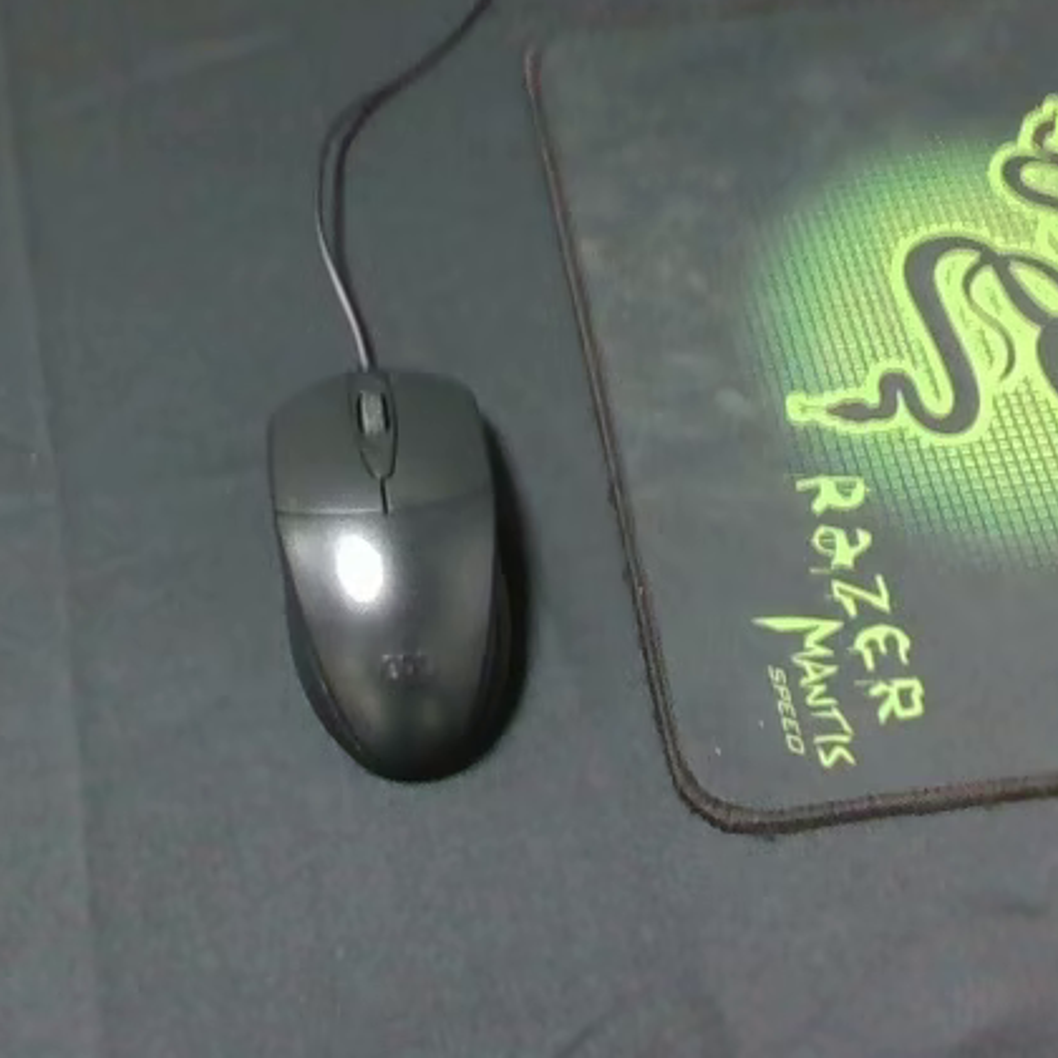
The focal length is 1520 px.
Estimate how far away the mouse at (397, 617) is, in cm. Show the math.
Physical size ≈ 10.9 cm
Edges: (370, 371), (416, 779)
Apparent size = √((416 - 370)² + (779 - 371)²) = 411 px
Distance from the camera = focal length × physical size / apparent size = 1520 × 10.9 / 411 = 40.3 cm
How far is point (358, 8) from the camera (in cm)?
50.9
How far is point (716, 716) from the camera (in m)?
0.39
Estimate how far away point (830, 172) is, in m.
0.47
